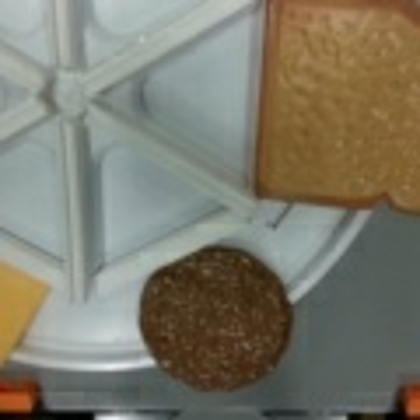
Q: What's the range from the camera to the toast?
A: approx. 0.206 m
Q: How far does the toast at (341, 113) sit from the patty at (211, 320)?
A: approx. 0.113 m
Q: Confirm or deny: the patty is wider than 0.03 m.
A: yes
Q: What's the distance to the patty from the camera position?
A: approx. 0.253 m
